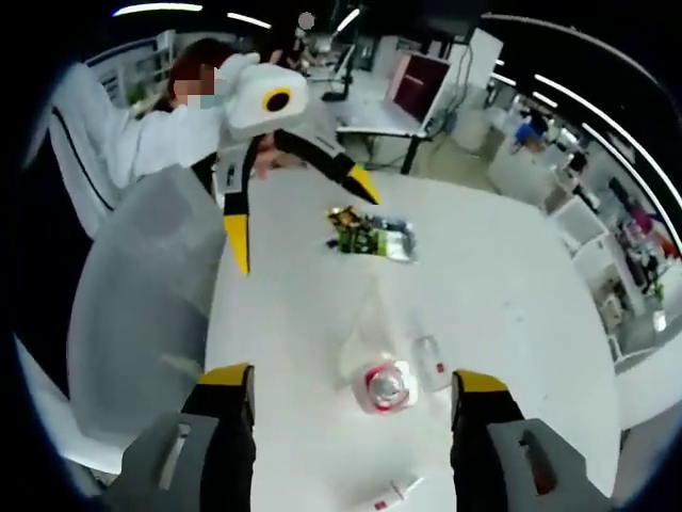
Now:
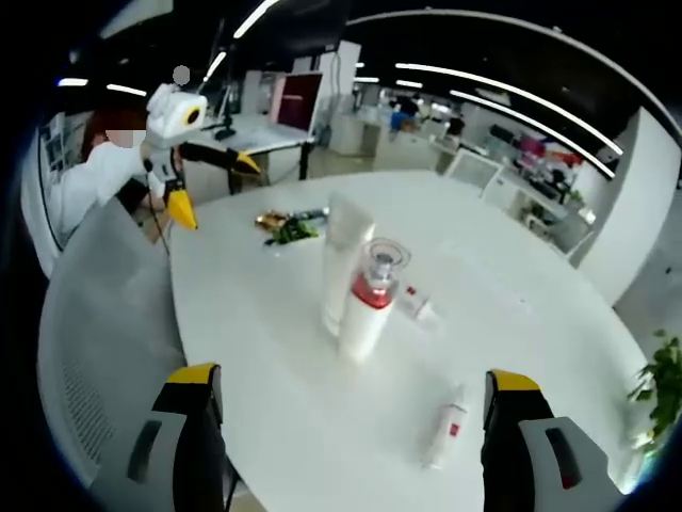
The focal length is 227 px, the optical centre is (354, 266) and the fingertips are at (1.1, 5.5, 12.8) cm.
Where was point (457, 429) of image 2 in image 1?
[384, 506]
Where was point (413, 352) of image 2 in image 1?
[402, 423]
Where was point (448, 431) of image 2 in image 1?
[374, 504]
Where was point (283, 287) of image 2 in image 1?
[322, 305]
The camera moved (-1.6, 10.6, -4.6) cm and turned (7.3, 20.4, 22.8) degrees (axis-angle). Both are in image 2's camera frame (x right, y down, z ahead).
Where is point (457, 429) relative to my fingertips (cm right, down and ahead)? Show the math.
Match in image 1: (384, 506)
Lens distortion: too large to triangulate
Depth by eye ≈ 19.1 cm
Right of the camera ≈ 11.9 cm
Down from the camera ≈ 18.8 cm
From the fingertips = (right, down, depth) - fingertips = (11.9, 18.8, 19.1) - (1.1, 5.5, 12.8) = (10.8, 13.3, 6.3) cm
Between the fingers? no
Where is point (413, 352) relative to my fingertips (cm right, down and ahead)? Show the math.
Match in image 1: (402, 423)
Lens distortion: too large to triangulate
Depth by eye ≈ 29.9 cm
Right of the camera ≈ 8.5 cm
Down from the camera ≈ 12.2 cm
From the fingertips = (right, down, depth) - fingertips = (8.5, 12.2, 29.9) - (1.1, 5.5, 12.8) = (7.4, 6.7, 17.1) cm
Between the fingers? no
